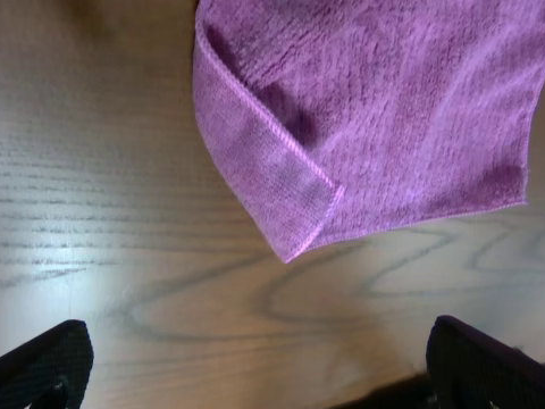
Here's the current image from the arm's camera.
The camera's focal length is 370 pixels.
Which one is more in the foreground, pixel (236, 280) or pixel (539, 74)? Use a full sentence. Of pixel (236, 280) and pixel (539, 74), the one in front from the camera's view is pixel (236, 280).
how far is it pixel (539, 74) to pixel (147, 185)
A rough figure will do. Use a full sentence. Measured in 3D, the distance from pixel (539, 74) to pixel (147, 185) is 297 millimeters.
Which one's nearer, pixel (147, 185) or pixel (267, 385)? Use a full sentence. Depth-wise, of pixel (147, 185) and pixel (267, 385), the nearer is pixel (147, 185).
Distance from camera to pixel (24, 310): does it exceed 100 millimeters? yes
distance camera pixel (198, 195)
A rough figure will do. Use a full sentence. Relative to the camera, pixel (198, 195) sits at a depth of 207 millimeters.
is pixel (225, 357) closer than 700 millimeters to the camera yes
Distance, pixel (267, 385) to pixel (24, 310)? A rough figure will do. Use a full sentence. The distance of pixel (267, 385) from pixel (24, 310) is about 209 millimeters.
